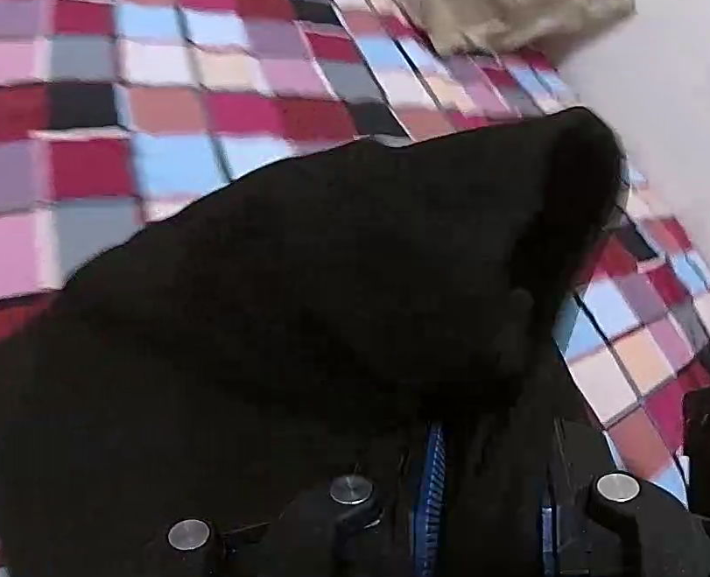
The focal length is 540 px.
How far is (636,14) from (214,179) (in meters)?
0.703

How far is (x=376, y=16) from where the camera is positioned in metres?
0.608

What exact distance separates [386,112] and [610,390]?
12.83 inches

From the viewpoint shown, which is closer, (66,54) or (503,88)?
(66,54)

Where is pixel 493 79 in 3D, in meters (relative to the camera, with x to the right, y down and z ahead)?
(0.175, -0.277, 0.652)

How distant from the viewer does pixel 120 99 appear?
34.8 cm

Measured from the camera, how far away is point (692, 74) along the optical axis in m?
0.616

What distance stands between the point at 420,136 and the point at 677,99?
447mm

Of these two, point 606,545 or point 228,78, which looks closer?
point 606,545

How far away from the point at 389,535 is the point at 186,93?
38.8 cm

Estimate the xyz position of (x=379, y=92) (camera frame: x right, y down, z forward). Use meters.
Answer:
(0.019, -0.195, 0.513)

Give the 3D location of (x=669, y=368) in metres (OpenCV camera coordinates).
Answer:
(0.299, 0.083, 0.451)

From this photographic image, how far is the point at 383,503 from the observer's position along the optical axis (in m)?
0.075

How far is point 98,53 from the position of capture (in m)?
0.361

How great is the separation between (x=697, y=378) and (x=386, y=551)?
524mm

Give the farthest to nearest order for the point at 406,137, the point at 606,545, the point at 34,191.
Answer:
the point at 406,137 > the point at 34,191 > the point at 606,545

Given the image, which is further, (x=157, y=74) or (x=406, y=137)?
(x=406, y=137)

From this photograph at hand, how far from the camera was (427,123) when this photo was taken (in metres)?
0.515

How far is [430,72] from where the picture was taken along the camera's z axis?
22.85 inches

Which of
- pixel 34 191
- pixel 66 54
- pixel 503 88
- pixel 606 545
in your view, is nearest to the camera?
pixel 606 545

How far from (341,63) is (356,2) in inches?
6.46

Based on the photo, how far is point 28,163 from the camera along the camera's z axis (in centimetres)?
28.3

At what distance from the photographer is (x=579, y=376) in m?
0.390
